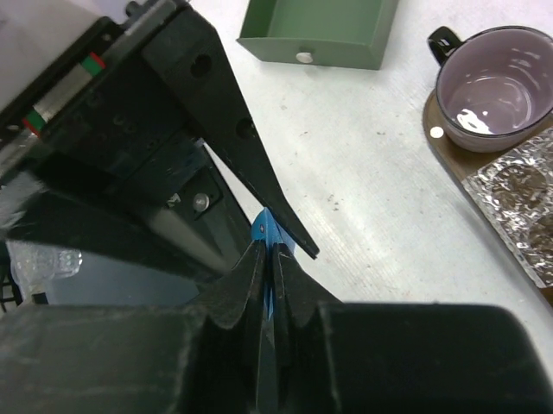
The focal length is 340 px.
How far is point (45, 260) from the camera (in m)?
0.66
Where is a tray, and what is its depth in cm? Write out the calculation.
Location: (342, 34)
Edge pixels: (240, 34), (388, 34)
Apparent span = 388 - 240 = 148 px
Actual span ≈ 19.2 cm
Distance = focal length × actual span / apparent span = 340 × 19.2 / 148 = 44.1 cm
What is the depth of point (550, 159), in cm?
25.3
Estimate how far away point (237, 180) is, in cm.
51.6
